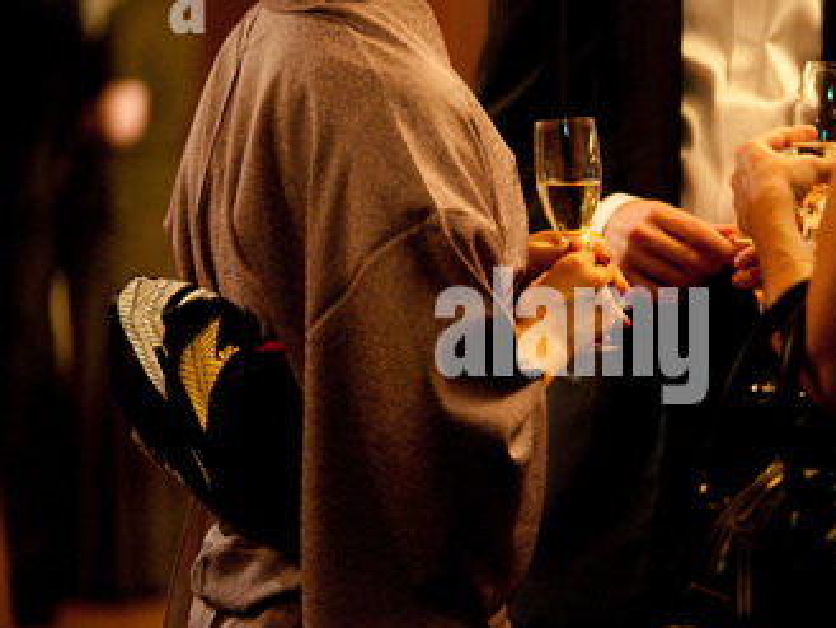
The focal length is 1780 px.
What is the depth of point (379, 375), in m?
1.213
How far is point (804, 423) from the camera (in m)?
1.266
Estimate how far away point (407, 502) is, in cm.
123.2
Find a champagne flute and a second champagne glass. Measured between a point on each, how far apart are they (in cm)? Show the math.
Champagne flute: pixel (570, 176), depth ≈ 144.1 cm
Second champagne glass: pixel (827, 125), depth ≈ 143.2 cm
Offset in the image plane ≈ 21.0 cm
Depth offset = 144.1 - 143.2 = 0.9 cm
Distance = sqrt(offset in the image plane^2 + depth offset^2) = sqrt(21.0^2 + 0.9^2) = 21.0 cm
